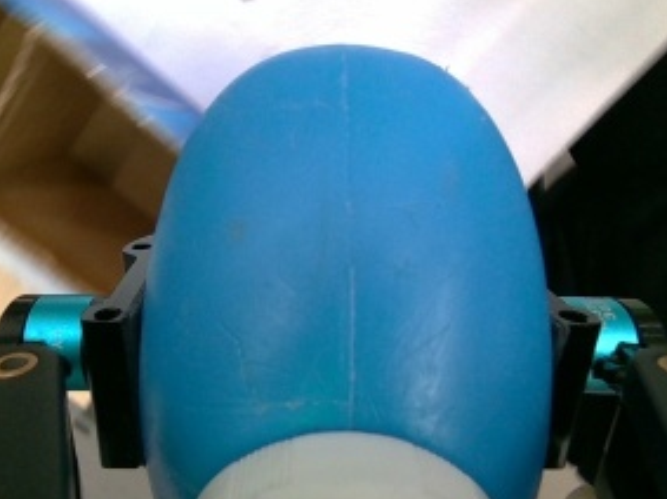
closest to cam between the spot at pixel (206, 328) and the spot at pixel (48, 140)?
spot at pixel (206, 328)
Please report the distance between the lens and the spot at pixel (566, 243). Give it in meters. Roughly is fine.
0.53
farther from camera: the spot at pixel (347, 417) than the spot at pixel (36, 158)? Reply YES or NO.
NO
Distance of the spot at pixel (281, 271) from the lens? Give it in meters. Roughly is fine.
0.07
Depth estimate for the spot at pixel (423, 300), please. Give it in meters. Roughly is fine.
0.07
